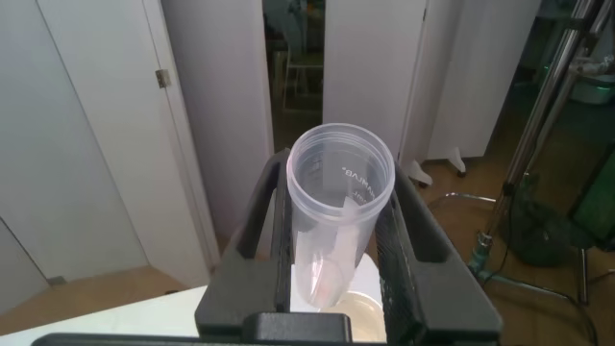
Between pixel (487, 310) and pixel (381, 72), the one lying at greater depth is pixel (381, 72).
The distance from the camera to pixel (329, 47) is 4.2 feet.
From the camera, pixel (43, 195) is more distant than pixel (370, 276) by 2.0 feet.
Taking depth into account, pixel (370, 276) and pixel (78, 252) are 4.3 feet apart.
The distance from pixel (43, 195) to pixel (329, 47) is 3.9 feet.
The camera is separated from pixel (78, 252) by 4.1 feet.
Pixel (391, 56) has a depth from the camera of 4.2 feet.
